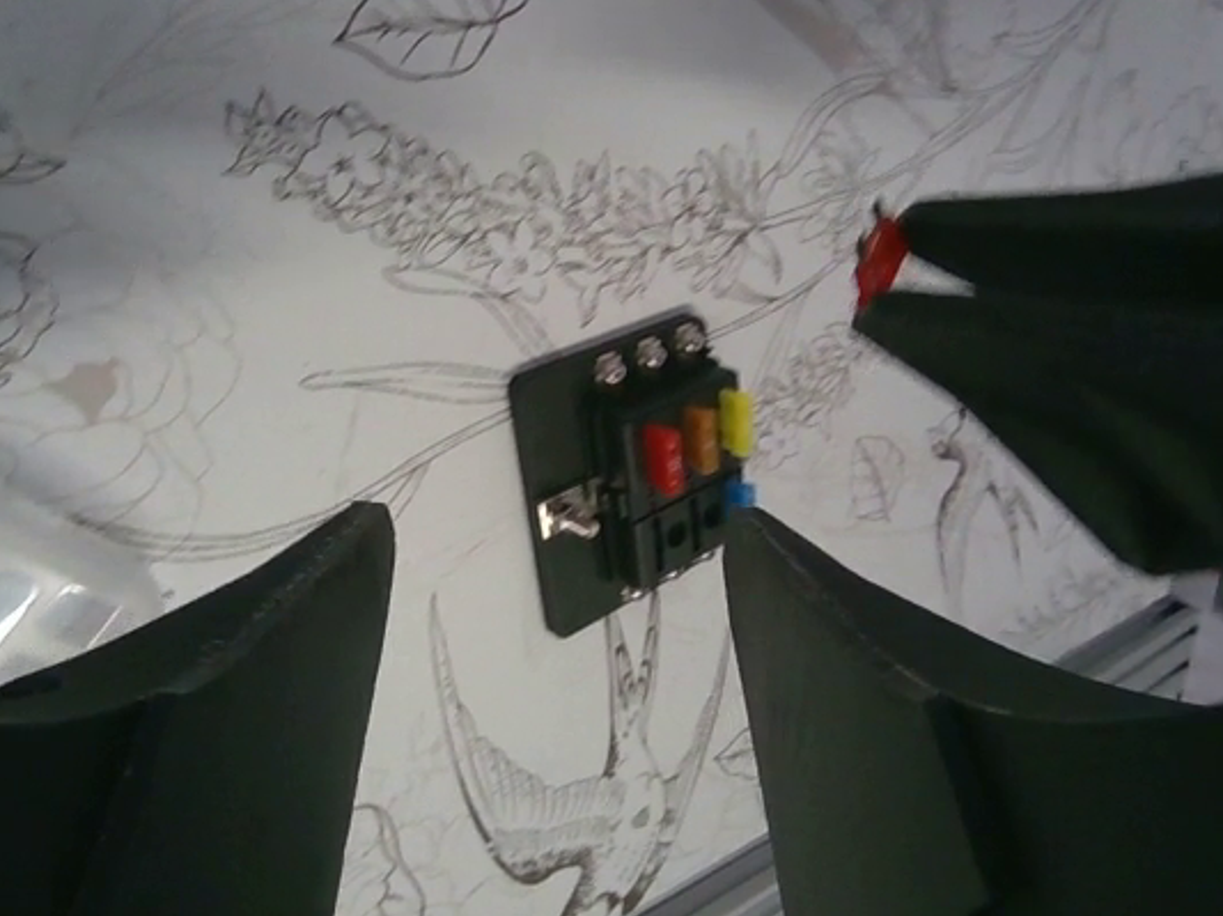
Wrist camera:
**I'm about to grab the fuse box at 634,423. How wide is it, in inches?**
3 inches.

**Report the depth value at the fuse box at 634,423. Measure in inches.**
10 inches.

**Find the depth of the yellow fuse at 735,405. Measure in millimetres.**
262 millimetres.

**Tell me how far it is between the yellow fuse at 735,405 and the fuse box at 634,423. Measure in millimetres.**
33 millimetres.

